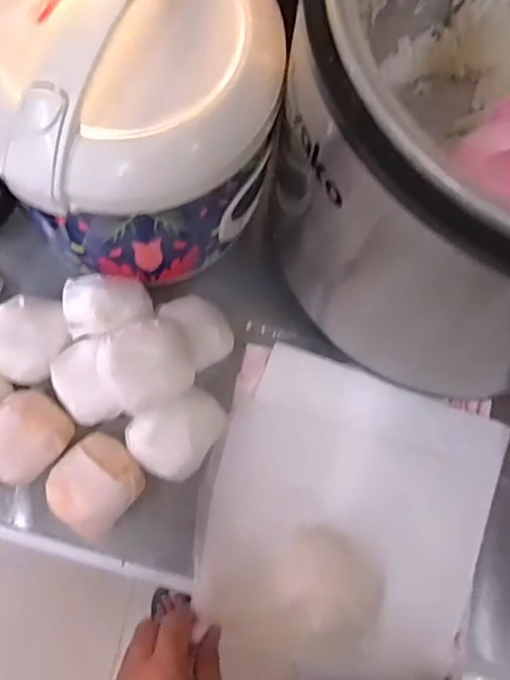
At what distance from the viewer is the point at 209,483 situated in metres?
0.528

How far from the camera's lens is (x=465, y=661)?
0.524 m

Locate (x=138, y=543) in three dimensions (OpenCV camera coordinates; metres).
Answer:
(-0.114, 0.198, 0.531)

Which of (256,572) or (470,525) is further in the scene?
(470,525)

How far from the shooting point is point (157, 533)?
0.542 meters

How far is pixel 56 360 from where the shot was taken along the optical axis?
52.2 cm

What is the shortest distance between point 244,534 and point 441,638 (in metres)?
0.202

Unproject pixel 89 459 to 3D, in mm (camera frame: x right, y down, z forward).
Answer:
(-150, 108, 491)

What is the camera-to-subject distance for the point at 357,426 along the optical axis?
0.560 meters

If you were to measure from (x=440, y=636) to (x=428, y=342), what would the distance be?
0.893ft

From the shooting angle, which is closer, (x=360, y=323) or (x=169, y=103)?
(x=169, y=103)

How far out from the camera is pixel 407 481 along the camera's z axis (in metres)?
0.563

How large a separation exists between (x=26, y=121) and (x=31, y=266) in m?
0.259

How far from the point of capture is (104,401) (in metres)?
0.515

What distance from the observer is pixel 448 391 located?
1.892ft

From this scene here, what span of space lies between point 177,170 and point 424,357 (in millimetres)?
309

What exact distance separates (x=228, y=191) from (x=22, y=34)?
18.4 cm

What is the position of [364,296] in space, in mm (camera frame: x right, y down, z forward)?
(104, -41, 556)

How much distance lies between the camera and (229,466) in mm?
535

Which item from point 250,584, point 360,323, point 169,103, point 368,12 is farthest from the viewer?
point 360,323

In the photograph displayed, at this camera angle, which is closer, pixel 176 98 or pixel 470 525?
pixel 176 98

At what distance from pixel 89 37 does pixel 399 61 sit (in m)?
0.307

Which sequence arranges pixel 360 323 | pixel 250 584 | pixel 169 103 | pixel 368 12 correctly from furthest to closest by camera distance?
pixel 360 323 → pixel 250 584 → pixel 368 12 → pixel 169 103
